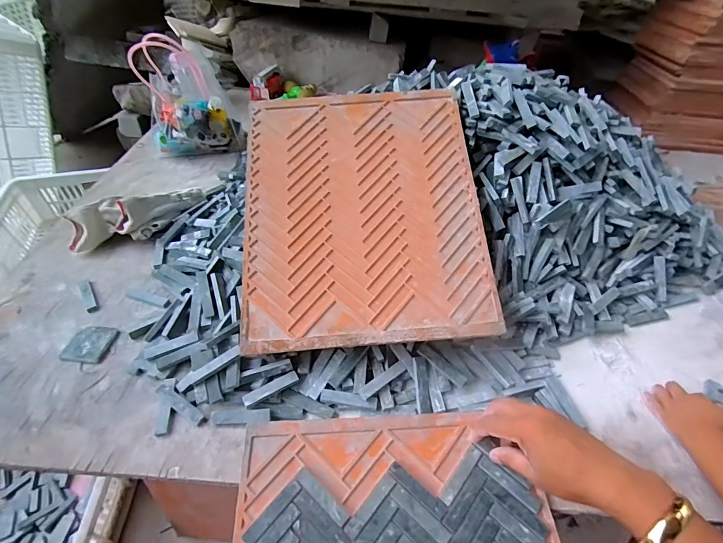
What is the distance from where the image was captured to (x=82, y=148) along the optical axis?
1.424 m

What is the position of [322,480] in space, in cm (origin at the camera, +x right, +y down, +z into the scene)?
(-3.9, 20.9, 38.0)

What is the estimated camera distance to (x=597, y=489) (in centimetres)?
29.6

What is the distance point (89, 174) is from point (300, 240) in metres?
0.933

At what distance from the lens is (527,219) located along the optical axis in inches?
20.61

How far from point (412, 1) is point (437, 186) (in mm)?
633

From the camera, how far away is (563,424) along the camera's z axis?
336 mm

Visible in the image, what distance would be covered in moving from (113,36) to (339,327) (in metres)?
1.145

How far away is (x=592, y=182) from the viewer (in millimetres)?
533

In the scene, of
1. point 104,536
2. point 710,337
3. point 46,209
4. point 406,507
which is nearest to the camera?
point 406,507

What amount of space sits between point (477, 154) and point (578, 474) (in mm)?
423

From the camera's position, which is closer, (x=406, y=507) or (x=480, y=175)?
(x=406, y=507)

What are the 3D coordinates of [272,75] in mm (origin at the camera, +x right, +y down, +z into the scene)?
(-217, -477, 925)

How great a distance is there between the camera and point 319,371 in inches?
17.67

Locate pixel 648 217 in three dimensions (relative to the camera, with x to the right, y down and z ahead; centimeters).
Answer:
(41.1, -7.7, 54.4)

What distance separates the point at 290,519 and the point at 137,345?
27.5 cm

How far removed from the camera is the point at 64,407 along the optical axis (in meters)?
0.411

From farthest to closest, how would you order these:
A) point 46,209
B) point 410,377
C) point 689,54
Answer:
1. point 46,209
2. point 689,54
3. point 410,377

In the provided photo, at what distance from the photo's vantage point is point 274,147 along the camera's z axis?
515mm

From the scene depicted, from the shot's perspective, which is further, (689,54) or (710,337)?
(689,54)

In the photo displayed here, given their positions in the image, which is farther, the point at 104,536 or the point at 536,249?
the point at 104,536

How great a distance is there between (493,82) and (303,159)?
310mm

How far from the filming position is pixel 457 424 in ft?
1.360
